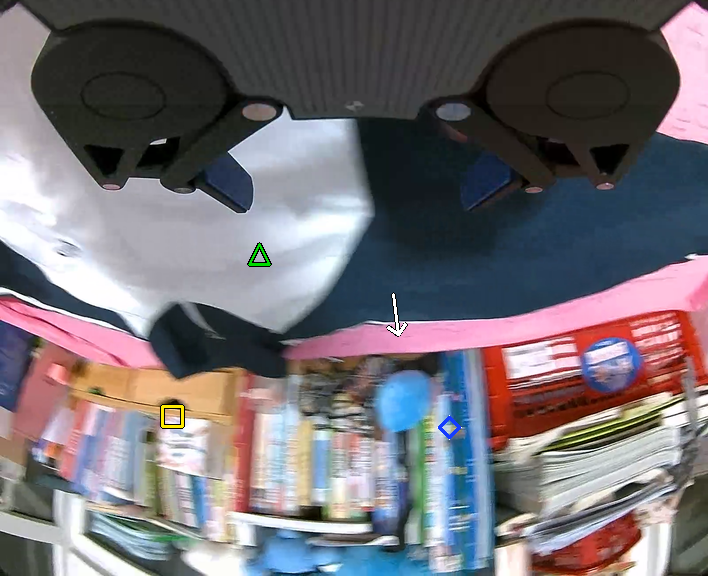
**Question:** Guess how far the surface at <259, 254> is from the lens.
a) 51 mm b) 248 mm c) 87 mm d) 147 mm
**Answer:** b

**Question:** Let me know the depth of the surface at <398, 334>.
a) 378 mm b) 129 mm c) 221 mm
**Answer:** a

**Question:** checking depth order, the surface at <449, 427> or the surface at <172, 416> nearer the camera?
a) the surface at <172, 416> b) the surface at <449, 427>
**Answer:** b

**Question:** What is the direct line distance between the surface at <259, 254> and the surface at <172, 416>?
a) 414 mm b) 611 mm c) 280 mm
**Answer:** a

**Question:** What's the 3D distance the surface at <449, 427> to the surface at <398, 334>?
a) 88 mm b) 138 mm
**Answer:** b

